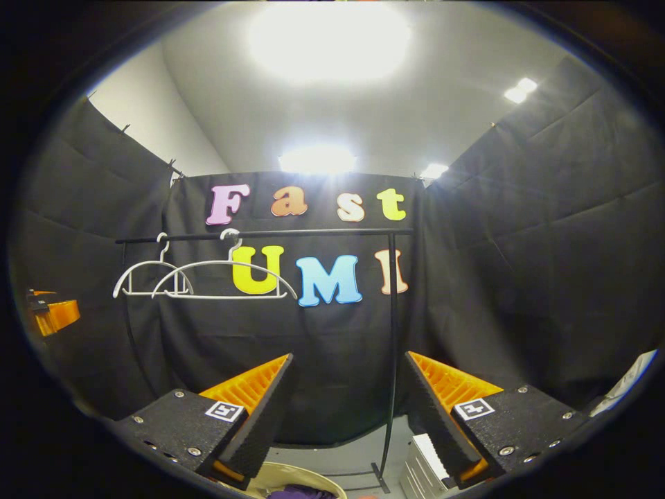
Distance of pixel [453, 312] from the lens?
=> 0.95 m
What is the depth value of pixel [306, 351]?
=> 1.09 m
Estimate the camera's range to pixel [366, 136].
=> 2.55 m
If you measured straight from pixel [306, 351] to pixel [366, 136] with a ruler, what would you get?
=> 2.80 m
